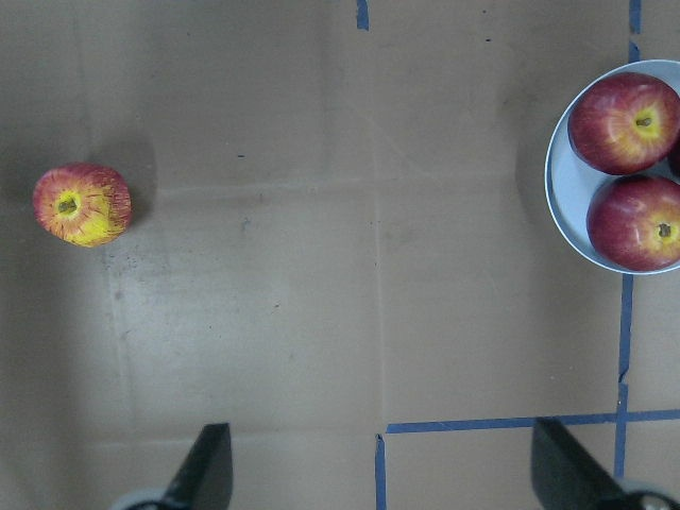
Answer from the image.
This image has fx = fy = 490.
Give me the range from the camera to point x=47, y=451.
I'd estimate 48.4 cm.
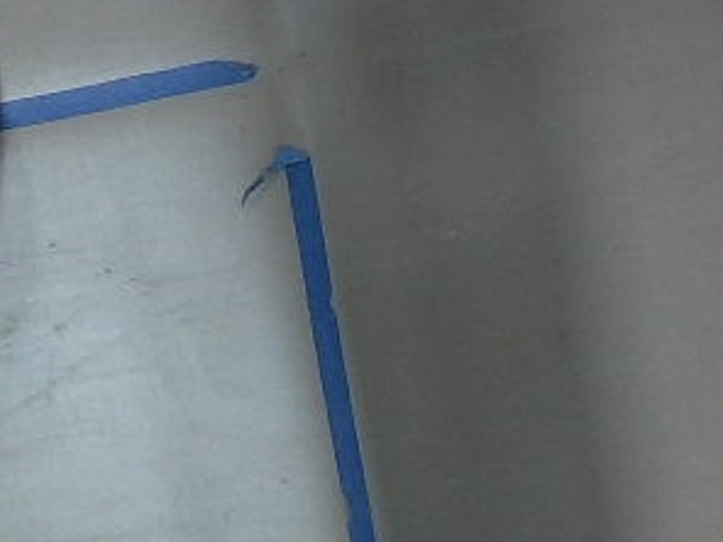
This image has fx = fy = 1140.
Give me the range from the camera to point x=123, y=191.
I'd estimate 40.8 cm.
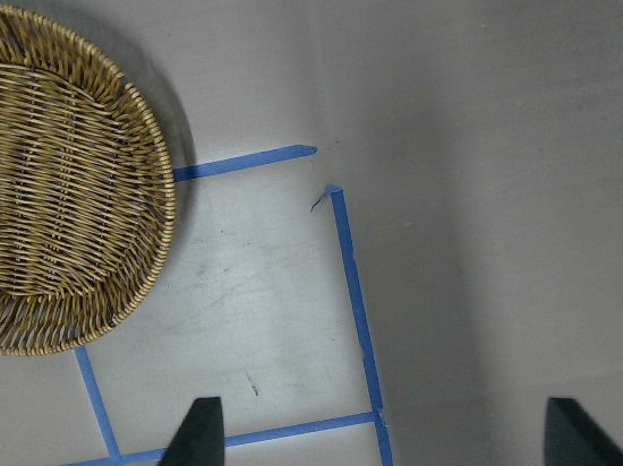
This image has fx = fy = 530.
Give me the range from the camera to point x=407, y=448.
I'd estimate 46.4 cm.
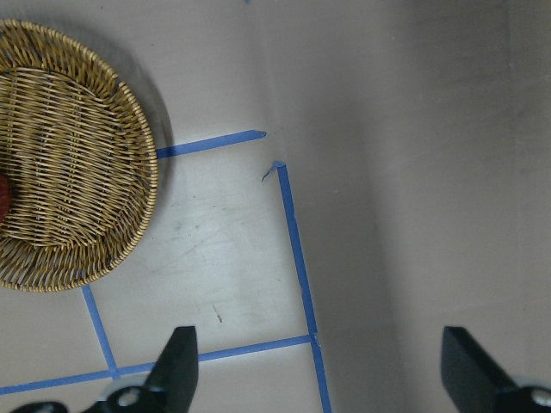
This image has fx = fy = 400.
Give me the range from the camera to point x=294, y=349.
I'd estimate 46.2 cm.
